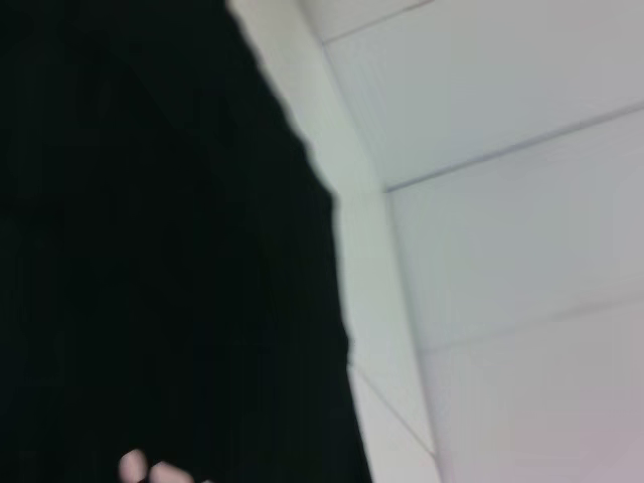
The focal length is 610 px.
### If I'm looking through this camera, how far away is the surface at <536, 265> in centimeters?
107 centimeters

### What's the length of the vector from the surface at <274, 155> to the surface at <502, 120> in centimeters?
69 centimeters

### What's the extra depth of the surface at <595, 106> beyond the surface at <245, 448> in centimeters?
76 centimeters

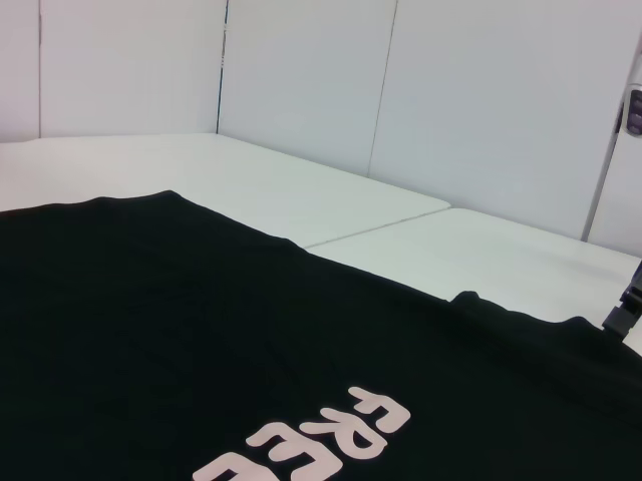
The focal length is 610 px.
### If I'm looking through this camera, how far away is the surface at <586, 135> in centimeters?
88 centimeters

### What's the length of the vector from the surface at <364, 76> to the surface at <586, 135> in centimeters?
38 centimeters

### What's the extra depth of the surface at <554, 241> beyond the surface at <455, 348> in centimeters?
38 centimeters

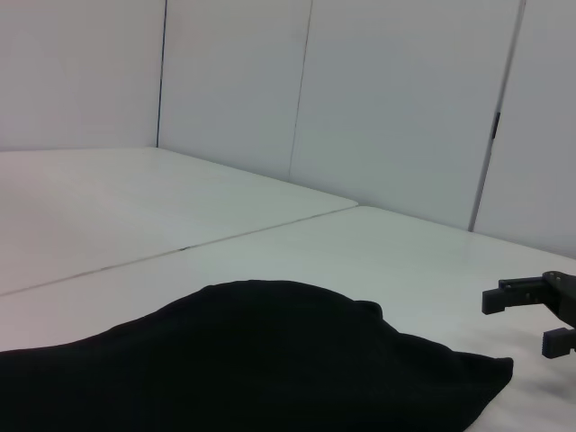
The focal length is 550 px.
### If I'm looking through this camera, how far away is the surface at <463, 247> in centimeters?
83 centimeters

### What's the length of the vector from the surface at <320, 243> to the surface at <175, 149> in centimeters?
64 centimeters

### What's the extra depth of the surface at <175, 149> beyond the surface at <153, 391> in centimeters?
92 centimeters

